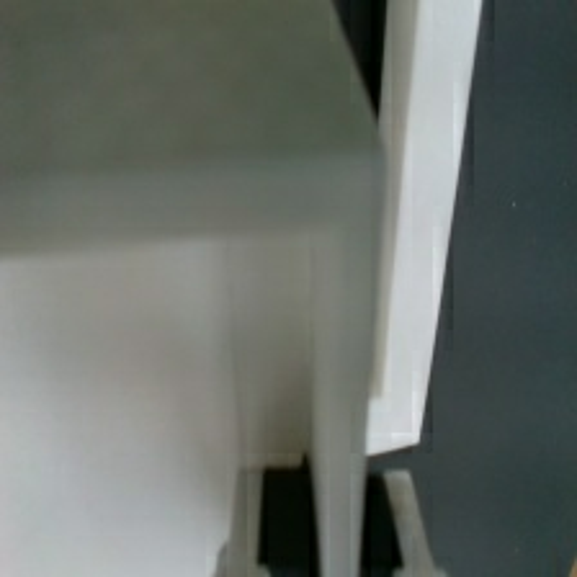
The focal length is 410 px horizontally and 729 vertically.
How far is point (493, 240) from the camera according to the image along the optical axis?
0.191 meters

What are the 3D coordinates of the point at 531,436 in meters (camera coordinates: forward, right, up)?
(0.237, 0.139, -0.050)

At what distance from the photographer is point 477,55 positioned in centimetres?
16.2

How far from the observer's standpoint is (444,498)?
247mm

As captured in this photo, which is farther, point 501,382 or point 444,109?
point 501,382

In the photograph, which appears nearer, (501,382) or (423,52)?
(423,52)

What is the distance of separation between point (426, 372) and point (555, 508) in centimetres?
15.2

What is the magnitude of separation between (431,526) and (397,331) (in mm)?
122

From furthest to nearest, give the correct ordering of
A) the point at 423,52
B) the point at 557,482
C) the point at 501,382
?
the point at 557,482 > the point at 501,382 > the point at 423,52

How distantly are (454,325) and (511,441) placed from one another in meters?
0.068

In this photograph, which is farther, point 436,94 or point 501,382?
point 501,382

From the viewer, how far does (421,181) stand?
147 mm

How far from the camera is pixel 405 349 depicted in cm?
17.1

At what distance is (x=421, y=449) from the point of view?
23.1cm

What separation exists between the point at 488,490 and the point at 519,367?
2.18 inches

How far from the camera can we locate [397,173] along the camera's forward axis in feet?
0.489

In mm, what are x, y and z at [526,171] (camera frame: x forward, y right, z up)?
(181, 104, 28)

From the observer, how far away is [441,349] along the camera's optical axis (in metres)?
0.209

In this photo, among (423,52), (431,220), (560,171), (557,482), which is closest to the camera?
(423,52)

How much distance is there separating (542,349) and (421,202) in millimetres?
114

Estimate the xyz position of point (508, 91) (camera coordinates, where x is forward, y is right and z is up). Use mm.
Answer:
(168, 89, 45)

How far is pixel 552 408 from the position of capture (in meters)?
0.231
